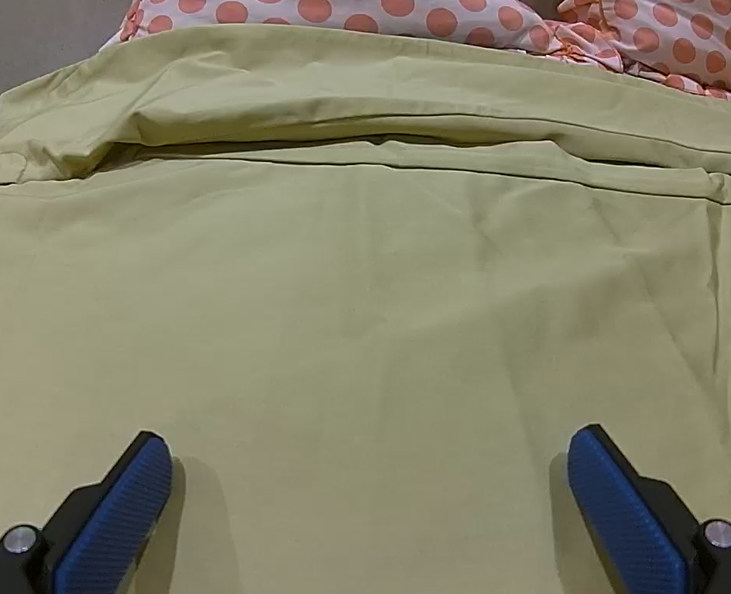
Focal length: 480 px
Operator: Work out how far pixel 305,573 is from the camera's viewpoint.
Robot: around 3.6 in
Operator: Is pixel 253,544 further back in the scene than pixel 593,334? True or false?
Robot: false
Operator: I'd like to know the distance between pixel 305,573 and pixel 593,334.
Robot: around 4.3 in
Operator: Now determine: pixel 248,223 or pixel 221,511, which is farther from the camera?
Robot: pixel 248,223
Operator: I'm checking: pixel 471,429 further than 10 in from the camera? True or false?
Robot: false
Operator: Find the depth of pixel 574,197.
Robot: around 7.8 in
